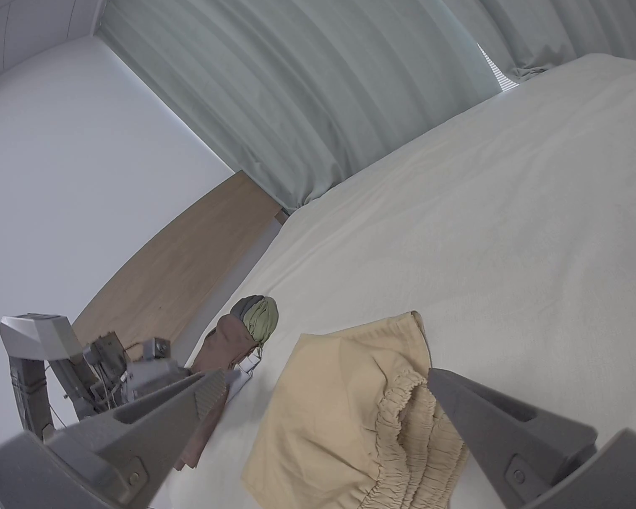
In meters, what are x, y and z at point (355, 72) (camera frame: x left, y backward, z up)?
(-0.168, -0.822, 0.838)

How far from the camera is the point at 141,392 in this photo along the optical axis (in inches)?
6.89

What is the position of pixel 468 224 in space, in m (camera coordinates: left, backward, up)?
(-0.237, -0.298, 0.049)

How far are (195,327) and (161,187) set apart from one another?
800mm

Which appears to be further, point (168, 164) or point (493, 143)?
point (168, 164)

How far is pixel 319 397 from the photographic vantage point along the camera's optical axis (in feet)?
0.777

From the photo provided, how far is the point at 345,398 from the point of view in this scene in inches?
8.53

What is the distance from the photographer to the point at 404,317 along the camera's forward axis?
248 millimetres

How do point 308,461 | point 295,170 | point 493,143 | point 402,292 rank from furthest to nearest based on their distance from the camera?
point 295,170
point 493,143
point 402,292
point 308,461

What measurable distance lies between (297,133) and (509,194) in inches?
44.38

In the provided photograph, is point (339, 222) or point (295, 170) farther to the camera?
point (295, 170)

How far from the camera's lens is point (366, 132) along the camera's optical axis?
40.12 inches

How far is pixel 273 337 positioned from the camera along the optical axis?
0.479 m

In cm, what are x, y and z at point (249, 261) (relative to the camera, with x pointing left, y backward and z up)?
(39.1, -121.0, -3.7)

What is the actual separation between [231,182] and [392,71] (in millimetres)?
1090

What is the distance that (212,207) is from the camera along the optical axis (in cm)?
117.2

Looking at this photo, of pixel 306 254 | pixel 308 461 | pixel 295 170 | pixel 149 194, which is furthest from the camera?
pixel 295 170

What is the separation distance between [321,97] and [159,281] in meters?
1.189

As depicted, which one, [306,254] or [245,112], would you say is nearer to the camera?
[306,254]

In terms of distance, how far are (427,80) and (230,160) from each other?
4.055ft

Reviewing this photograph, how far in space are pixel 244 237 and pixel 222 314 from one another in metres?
0.516

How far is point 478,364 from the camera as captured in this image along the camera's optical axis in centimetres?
15.9

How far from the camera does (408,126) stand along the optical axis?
92.0 cm
